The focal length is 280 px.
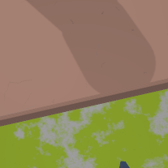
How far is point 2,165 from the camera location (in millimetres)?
983

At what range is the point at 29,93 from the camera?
0.166 meters

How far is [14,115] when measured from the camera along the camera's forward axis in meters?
0.163

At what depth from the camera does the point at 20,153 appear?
997mm

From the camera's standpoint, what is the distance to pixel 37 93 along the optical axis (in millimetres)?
166

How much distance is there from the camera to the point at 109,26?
17.7 cm
